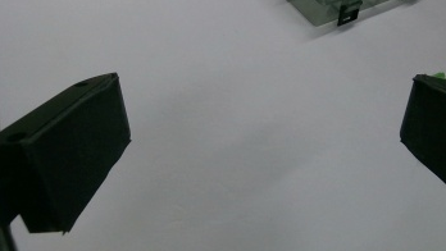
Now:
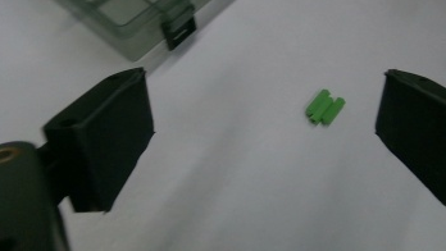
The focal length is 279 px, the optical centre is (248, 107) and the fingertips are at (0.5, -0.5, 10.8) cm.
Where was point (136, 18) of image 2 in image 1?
out of view
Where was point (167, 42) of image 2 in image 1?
[338, 20]
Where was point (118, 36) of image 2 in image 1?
[321, 2]
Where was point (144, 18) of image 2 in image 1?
out of view
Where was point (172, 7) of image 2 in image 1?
out of view
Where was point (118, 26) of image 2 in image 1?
out of view
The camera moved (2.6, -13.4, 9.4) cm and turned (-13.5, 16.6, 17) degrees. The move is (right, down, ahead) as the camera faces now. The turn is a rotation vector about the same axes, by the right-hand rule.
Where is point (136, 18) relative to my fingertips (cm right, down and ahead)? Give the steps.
Same point in image 1: out of view, so can't triangulate
Estimated depth ≈ 15.7 cm
Right of the camera = (x − centre x) × depth ÷ focal length = (136 − 248) × 15.7 ÷ 279 = -6.3 cm
Down from the camera = (y − centre y) × depth ÷ focal length = (18 − 107) × 15.7 ÷ 279 = -5.0 cm
From the fingertips = (right, down, depth) − fingertips = (-6.3, -5.0, 15.7) − (0.5, -0.5, 10.8) = (-6.8, -4.5, 4.9) cm
Between the fingers? no
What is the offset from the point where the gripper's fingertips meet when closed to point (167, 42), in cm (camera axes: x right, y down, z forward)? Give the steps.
Same point in image 1: (338, 20)
Lens distortion: small
Without the rotation = (338, 20) rotated by (13.5, -16.6, -17) degrees = (219, -67)
Parallax in y = -67 − 42 = -109 px
Pixels from centre = -67 − 107 = -174 px
Depth = (focal length × move down − pixels from centre × move ahead) ÷ parallax = (279 × (-13.4) − (-174) × 9.4) ÷ (-109) = (-3738.6 − (-1635.6)) ÷ (-109) = -2103 ÷ (-109) = 19.3 cm
Right of the camera = (x − centre x) × depth ÷ focal length = (167 − 248) × 19.3 ÷ 279 = -5.6 cm
Down from the camera = (y − centre y) × depth ÷ focal length = (42 − 107) × 19.3 ÷ 279 = -4.5 cm
From the fingertips = (right, down, depth) − fingertips = (-5.6, -4.5, 19.3) − (0.5, -0.5, 10.8) = (-6.1, -4.0, 8.5) cm
Between the fingers? no
